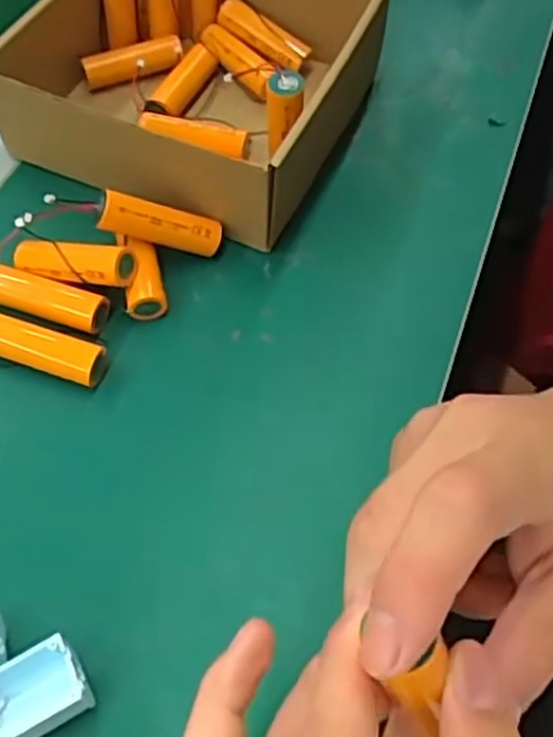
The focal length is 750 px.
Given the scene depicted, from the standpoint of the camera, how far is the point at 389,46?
532 millimetres

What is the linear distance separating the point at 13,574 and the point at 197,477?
94 mm

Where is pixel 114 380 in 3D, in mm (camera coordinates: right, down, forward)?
(-85, 6, 394)

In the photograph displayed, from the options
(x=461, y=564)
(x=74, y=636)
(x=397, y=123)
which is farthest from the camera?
(x=397, y=123)

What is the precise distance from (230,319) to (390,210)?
12.5 centimetres

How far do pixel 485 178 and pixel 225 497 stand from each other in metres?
0.264

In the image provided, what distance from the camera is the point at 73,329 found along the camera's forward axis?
40.2cm

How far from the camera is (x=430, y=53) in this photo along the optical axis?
0.542 m

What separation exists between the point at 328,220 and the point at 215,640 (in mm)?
240

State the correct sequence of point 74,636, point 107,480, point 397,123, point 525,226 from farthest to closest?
point 525,226, point 397,123, point 107,480, point 74,636

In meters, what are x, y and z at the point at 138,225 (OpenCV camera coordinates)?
(-0.076, -0.078, 0.405)

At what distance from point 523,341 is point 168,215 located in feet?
2.376

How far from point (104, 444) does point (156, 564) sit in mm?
65

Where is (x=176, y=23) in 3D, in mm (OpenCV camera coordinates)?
(-69, -239, 500)

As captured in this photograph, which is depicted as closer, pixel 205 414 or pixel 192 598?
pixel 192 598

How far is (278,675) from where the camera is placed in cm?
33.5

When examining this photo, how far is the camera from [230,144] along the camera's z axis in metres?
0.464

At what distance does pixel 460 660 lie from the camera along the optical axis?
0.714 ft

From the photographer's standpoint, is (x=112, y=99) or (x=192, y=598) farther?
(x=112, y=99)

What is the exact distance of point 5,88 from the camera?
41.6cm

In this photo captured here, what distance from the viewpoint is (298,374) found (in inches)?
15.70

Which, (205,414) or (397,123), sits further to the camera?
(397,123)

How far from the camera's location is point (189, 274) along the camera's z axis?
0.429 m
